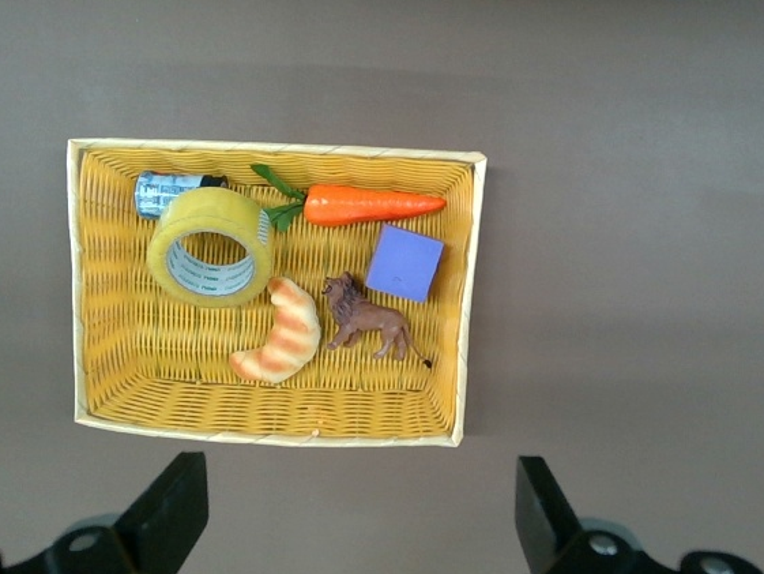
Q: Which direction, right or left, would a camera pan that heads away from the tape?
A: right
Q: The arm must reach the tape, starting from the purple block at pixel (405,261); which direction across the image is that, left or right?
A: left
